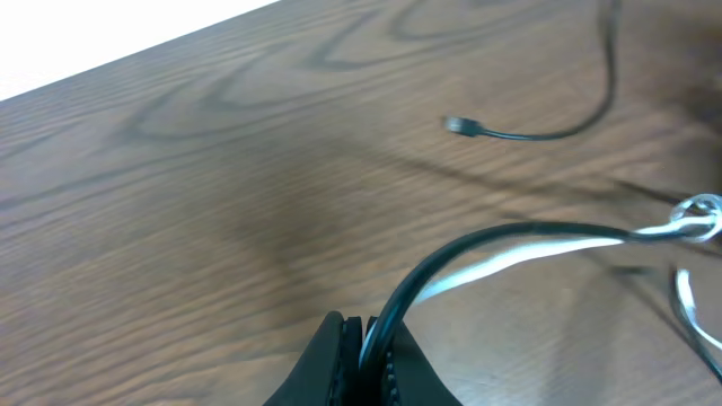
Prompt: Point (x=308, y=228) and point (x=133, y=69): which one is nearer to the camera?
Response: Point (x=308, y=228).

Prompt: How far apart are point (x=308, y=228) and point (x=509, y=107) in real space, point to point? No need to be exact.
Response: About 22 centimetres.

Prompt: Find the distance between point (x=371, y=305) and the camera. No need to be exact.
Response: About 29 centimetres.

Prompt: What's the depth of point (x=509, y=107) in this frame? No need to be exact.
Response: About 35 centimetres.

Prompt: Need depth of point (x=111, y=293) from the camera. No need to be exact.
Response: About 30 centimetres.

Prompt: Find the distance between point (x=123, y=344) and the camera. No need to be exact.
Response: About 28 centimetres.

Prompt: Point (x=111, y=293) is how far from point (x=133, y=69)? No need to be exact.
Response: About 23 centimetres.

